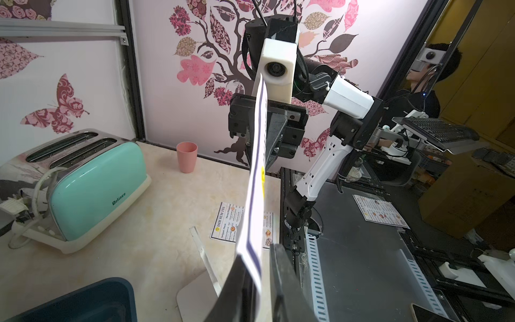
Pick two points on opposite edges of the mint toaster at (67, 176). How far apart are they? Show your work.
Actual span ≈ 25.6 cm
Edges: (53, 140), (91, 240)
Span in the image = √((91 - 53)² + (240 - 140)²) = 107 px
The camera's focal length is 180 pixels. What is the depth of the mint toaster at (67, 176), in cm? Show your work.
Distance from the camera = focal length · actual span / span in the image = 180 · 25.6 / 107 = 43.1 cm
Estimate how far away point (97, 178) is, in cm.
44.5
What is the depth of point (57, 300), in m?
0.321
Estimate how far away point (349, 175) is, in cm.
89.9
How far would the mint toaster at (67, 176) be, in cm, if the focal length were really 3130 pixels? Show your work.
Distance from the camera = focal length · actual span / span in the image = 3130 · 25.6 / 107 = 748.9 cm
